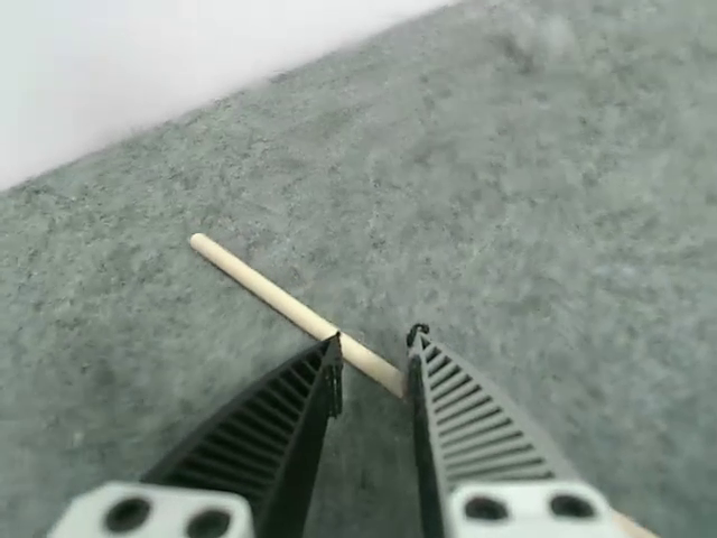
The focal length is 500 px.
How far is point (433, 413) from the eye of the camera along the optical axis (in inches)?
3.77

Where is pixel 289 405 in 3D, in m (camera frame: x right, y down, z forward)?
(-0.014, 0.028, 0.104)

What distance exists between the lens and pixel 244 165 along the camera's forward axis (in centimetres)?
18.4

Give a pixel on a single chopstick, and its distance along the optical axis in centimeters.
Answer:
(269, 295), 15.2 centimeters

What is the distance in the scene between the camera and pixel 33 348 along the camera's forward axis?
0.542 feet

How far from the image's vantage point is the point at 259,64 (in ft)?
0.687

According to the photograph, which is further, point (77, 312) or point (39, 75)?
point (39, 75)

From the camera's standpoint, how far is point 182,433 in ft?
0.453

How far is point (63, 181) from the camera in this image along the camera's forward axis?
203 millimetres

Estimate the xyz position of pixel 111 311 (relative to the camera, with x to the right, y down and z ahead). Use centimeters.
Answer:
(-8.0, 1.4, 16.5)

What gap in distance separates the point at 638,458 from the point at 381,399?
5.9 cm

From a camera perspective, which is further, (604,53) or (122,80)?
(122,80)

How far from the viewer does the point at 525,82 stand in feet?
0.563

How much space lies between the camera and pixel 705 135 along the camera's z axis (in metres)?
0.146

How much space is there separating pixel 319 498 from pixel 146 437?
5.3 centimetres

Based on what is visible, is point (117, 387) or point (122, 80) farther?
point (122, 80)

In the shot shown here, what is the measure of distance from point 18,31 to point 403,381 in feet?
0.578

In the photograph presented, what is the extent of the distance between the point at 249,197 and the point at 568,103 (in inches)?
4.32
